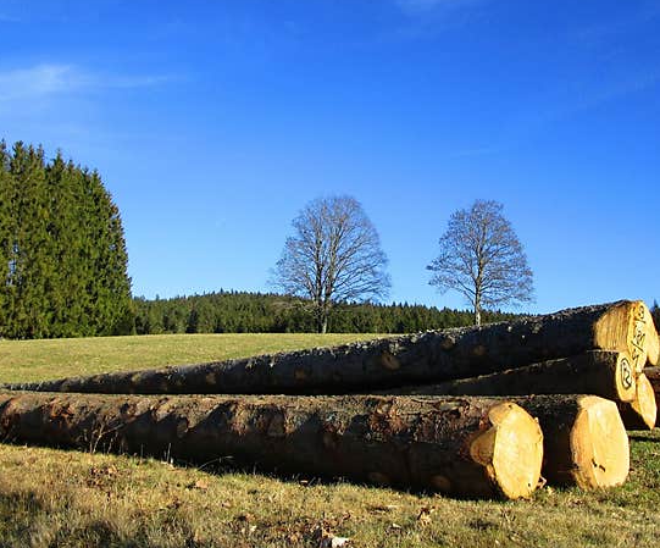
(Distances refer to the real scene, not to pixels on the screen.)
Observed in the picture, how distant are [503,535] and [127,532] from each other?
2.60m

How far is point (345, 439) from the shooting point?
666 centimetres

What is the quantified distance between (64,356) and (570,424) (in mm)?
23350

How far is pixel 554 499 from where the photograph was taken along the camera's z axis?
6.13 meters

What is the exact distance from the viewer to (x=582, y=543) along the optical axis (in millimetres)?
4398

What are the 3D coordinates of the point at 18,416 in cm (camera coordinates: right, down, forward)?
(-463, 213, 973)

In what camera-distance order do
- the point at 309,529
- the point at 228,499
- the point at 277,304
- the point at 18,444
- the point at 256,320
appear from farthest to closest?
the point at 256,320, the point at 277,304, the point at 18,444, the point at 228,499, the point at 309,529

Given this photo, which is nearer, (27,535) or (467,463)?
(27,535)

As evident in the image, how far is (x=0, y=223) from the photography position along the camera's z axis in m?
39.4

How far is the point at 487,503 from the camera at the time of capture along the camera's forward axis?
5828 millimetres

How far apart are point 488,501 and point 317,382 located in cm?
367

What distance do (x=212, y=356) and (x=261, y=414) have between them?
60.6ft

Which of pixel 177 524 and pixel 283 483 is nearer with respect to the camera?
pixel 177 524

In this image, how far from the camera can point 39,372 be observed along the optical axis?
21902 mm

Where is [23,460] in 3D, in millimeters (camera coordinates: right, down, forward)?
(-3661, 2236, 7797)

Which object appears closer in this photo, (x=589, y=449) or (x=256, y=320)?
(x=589, y=449)

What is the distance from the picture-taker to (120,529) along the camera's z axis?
183 inches

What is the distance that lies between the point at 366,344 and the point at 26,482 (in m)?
4.63

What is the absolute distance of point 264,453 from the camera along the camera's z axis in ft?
23.7

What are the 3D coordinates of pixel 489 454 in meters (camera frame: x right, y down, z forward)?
(1.38, 1.58, 5.89)

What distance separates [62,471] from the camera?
22.7 feet

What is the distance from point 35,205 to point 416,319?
4076 cm

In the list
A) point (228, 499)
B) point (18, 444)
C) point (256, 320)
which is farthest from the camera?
point (256, 320)
